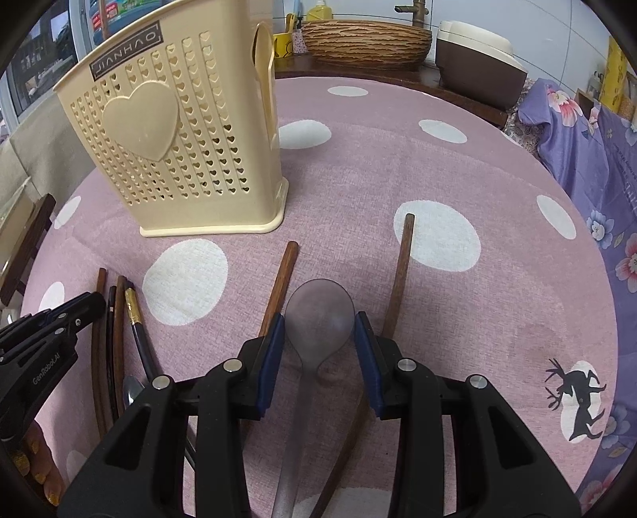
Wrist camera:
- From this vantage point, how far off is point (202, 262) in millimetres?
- Looking through the camera, point (202, 262) is about 156 millimetres away.
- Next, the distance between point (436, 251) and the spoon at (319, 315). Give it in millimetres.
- In the real scene, point (436, 251) and the spoon at (319, 315) are separated by 92 millimetres, point to point.
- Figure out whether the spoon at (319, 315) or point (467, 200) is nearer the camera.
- Measured from the camera, the closer of point (467, 200) and the spoon at (319, 315) is the spoon at (319, 315).
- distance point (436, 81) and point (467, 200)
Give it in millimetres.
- The 3D distance between point (436, 81) and point (467, 200) comes to 510 millimetres.
